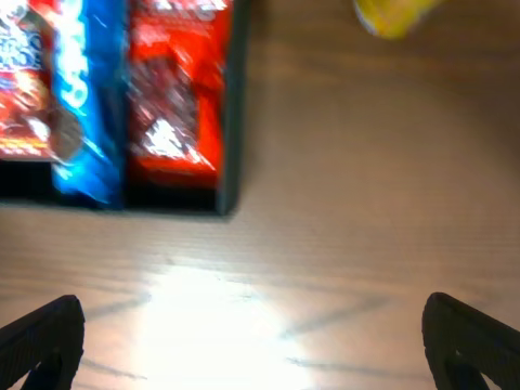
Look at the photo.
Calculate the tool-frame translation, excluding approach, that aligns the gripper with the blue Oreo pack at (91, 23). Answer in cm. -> left 10.0 and up 7.8
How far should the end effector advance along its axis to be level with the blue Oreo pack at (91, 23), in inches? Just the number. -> 6.8
